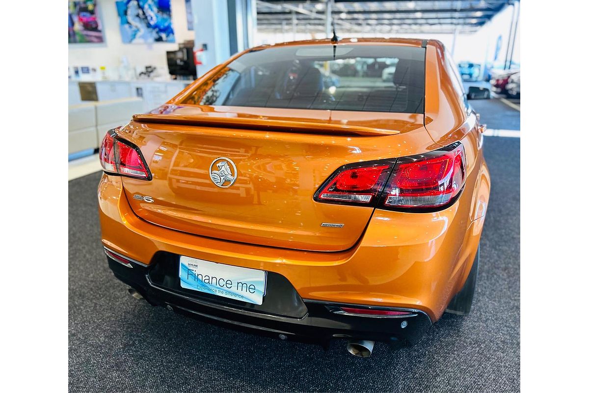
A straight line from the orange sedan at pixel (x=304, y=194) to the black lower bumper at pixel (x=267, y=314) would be 54cm long.
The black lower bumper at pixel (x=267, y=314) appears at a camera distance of 208cm.
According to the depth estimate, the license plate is 212cm from the camera.
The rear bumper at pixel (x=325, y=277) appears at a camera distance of 196cm.
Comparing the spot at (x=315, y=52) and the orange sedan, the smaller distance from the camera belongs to the orange sedan.
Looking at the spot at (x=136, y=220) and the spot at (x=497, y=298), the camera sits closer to the spot at (x=136, y=220).
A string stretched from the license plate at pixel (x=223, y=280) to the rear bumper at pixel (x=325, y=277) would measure 46cm.
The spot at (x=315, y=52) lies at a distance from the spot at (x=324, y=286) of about 166cm.
